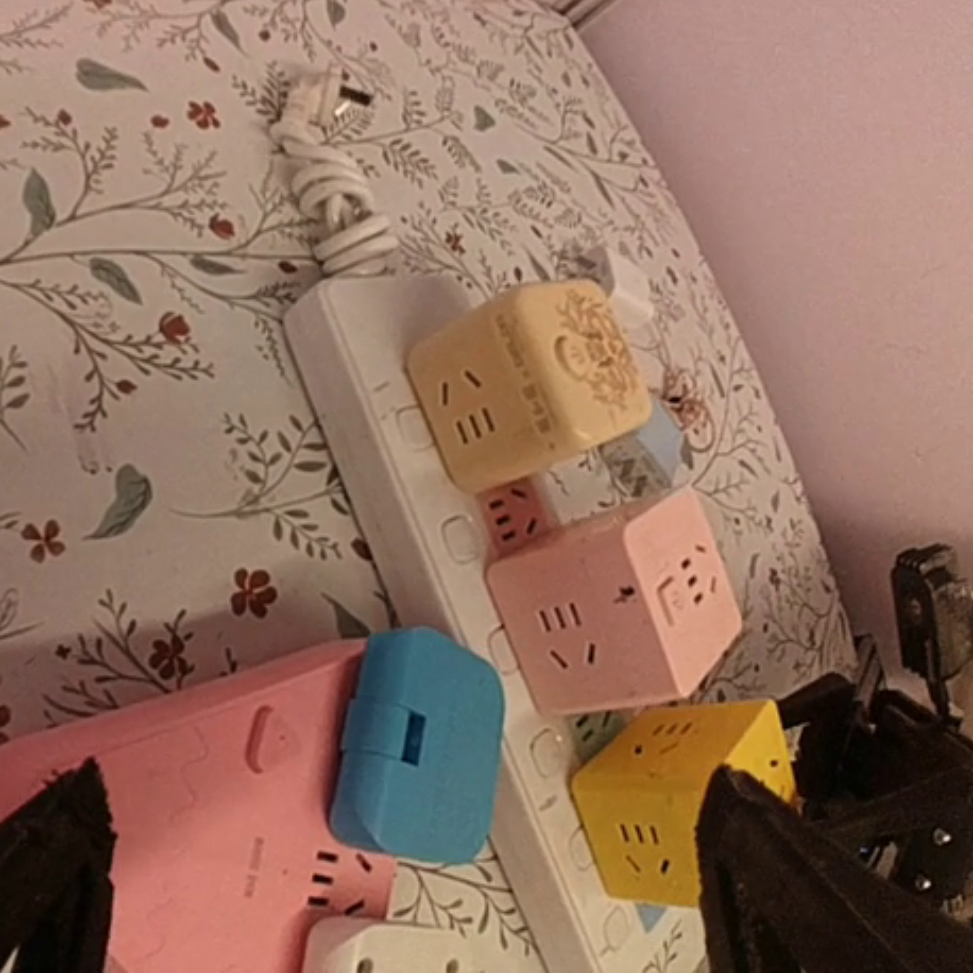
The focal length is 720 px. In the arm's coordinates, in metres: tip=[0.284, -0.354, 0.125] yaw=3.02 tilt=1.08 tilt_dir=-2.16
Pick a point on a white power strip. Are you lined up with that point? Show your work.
White power strip: at (355, 326)
Spot straight below the gripper: (188, 800)
Offset right in the picture ≈ 0.048 m
Offset up in the picture ≈ 0.156 m
Picture right, in the arm's axes = (cos(yaw), sin(yaw)) = (cos(3.02), sin(3.02)) = (-0.993, 0.121)
Picture up, in the arm's axes = (-sin(yaw), cos(yaw)) = (-0.121, -0.993)
Move = offset right × picture right + offset up × picture up = 0.048 × (-0.993, 0.121) + 0.156 × (-0.121, -0.993) = (-0.067, -0.149) m
New position = tip + move = (0.284, -0.354) + (-0.067, -0.149) = (0.217, -0.503) m
Length of the move = √((-0.067)² + (-0.149)²) = 0.163 m
Lined up (within 0.02 m)? 0.163 ≥ 0.02, so no
